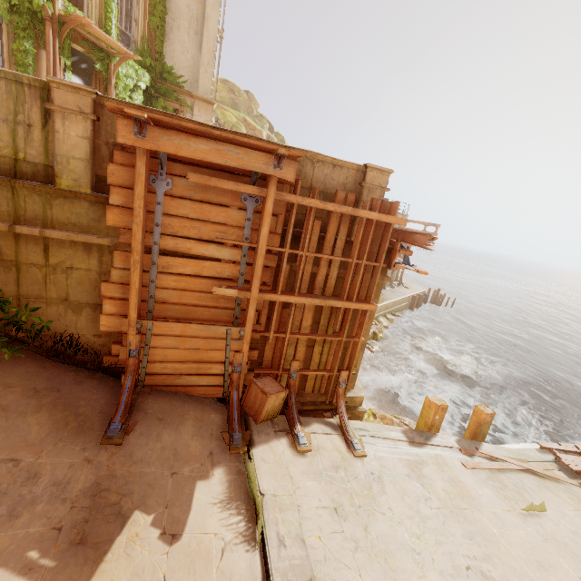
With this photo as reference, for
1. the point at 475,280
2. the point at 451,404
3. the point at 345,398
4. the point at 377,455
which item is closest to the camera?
the point at 377,455

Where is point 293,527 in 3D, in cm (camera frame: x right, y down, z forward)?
(4, 321, 392)

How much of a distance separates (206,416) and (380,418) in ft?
16.5

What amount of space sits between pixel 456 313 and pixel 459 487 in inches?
1264

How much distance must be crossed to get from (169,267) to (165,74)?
1369 cm

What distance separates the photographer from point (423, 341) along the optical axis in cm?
2050

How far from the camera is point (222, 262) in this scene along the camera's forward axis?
17.7ft

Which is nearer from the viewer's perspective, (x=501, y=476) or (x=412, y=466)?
(x=412, y=466)

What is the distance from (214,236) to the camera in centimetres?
522

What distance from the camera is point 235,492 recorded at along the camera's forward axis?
13.8ft

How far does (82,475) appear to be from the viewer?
3.68 m

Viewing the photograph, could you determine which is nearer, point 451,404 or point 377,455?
point 377,455

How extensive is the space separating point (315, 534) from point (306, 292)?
3976mm

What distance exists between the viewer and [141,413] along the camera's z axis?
480cm

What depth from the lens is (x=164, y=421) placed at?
4844 mm

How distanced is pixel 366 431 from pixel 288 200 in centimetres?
535

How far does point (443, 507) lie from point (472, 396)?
478 inches

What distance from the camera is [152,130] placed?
4.15 metres

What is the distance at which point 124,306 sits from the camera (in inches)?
204

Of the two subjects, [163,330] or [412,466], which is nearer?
[163,330]

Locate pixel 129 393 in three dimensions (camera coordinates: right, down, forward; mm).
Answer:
(-2713, 1735, 4891)

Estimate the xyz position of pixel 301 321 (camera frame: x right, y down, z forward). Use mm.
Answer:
(245, 676, 6266)

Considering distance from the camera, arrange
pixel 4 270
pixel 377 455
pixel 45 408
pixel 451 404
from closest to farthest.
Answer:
1. pixel 45 408
2. pixel 4 270
3. pixel 377 455
4. pixel 451 404
